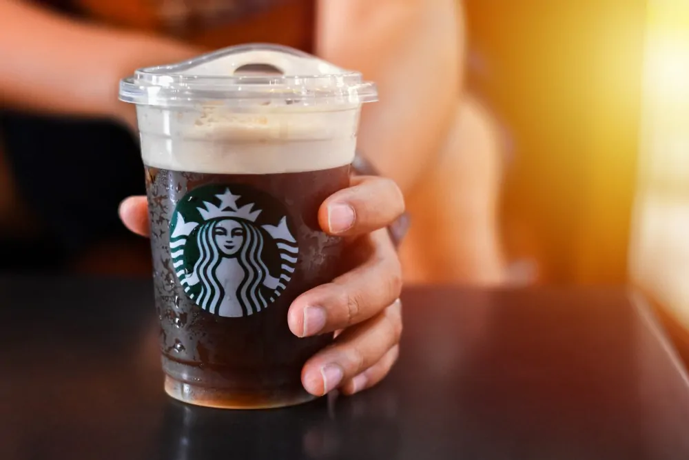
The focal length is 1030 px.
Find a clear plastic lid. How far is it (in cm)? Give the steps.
Position in the image: (248, 81)
Edges: (120, 83), (372, 83)
Apparent span = 372 - 120 = 252 px
Real span ≈ 10.2 cm
Distance = focal length * real span / apparent span = 1030 * 10.2 / 252 = 41.7 cm
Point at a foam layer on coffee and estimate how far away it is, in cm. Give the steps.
Position in the image: (247, 139)
Edges: (142, 139), (355, 141)
Apparent span = sqrt((355 - 142)^2 + (141 - 139)^2) = 213 px
Real span ≈ 8.4 cm
Distance = focal length * real span / apparent span = 1030 * 8.4 / 213 = 40.6 cm
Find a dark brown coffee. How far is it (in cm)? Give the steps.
Position in the image: (239, 279)
Edges: (227, 405), (247, 176)
Apparent span = sqrt((247 - 227)^2 + (405 - 176)^2) = 230 px
Real span ≈ 9.3 cm
Distance = focal length * real span / apparent span = 1030 * 9.3 / 230 = 41.6 cm
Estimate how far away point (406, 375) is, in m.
0.471
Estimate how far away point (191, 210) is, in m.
0.407
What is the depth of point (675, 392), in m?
0.457
